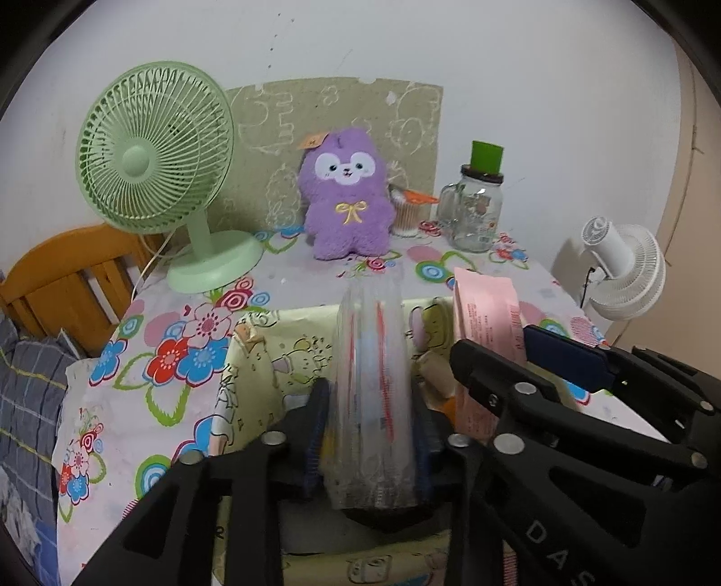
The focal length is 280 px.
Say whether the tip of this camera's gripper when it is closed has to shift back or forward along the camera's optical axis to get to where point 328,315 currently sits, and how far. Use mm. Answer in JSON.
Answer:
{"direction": "forward", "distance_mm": 43}

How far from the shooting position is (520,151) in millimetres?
453

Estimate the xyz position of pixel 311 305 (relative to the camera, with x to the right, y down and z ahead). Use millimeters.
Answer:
(-63, -11, 331)

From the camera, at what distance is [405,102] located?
1.236 feet

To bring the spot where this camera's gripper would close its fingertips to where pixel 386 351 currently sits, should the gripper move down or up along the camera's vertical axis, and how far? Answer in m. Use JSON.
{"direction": "up", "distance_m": 0.021}

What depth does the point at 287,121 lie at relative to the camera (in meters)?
0.37

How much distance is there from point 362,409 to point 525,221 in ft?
2.23

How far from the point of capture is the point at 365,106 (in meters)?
0.38

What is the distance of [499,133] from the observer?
16.72 inches

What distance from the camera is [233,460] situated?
0.07 meters

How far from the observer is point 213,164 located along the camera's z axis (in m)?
0.24

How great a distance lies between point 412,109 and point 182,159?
1.265 feet

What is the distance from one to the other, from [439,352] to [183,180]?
12.07 inches

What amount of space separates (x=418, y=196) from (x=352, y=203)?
0.12 meters

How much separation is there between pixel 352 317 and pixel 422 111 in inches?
18.55

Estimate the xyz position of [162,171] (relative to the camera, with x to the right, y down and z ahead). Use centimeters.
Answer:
(-20.9, -14.9, 20.3)

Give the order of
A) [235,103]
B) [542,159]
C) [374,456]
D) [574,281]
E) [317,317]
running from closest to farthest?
[374,456] → [317,317] → [235,103] → [542,159] → [574,281]

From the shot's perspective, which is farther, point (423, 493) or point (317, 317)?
point (317, 317)

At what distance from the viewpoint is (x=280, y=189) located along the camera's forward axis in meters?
0.45

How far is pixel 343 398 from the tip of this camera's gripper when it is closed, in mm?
37

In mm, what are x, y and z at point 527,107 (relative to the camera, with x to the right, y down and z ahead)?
(344, -436, 381)

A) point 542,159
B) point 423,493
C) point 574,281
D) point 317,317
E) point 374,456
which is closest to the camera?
point 423,493

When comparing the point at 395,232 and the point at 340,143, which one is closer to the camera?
the point at 340,143

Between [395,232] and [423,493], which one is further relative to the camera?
[395,232]

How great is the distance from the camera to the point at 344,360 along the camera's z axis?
10.5cm

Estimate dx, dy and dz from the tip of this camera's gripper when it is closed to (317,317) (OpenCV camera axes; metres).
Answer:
(-0.029, -0.033, 0.043)

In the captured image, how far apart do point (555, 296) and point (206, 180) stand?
1.636 feet
